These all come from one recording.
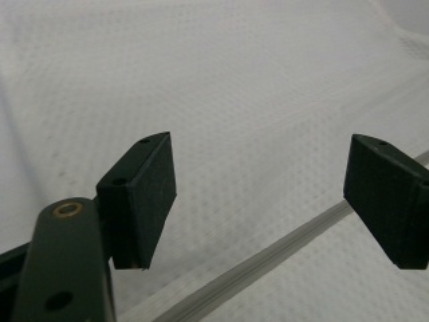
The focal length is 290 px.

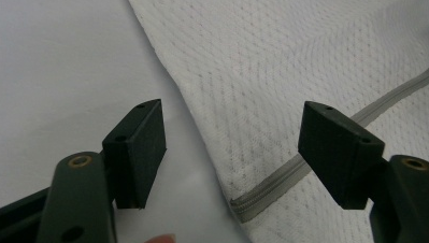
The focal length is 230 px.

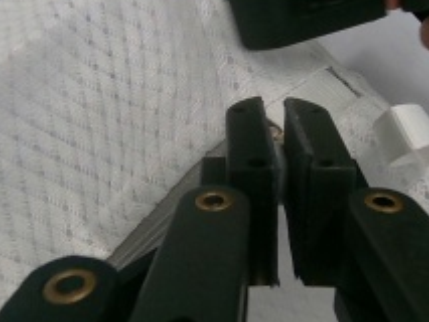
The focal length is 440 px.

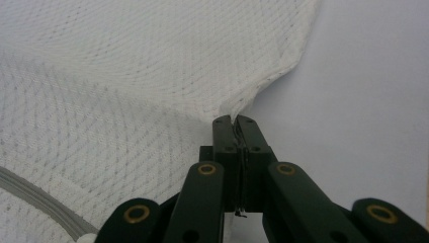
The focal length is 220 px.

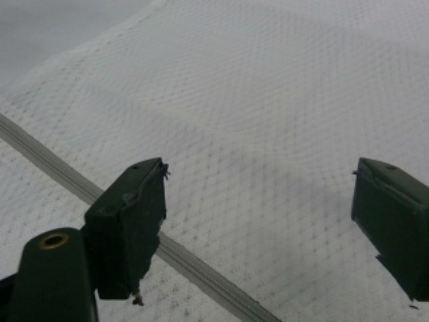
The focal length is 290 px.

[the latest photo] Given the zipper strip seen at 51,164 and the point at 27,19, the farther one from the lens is the point at 27,19.
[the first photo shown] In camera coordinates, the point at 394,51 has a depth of 30.5 cm.
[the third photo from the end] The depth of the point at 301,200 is 8.7 cm.
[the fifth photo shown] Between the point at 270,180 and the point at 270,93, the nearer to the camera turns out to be the point at 270,180.
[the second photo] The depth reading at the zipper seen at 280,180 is 13.4 cm.
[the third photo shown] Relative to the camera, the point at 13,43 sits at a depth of 16.0 cm.
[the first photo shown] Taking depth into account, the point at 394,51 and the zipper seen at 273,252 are 27.8 cm apart.
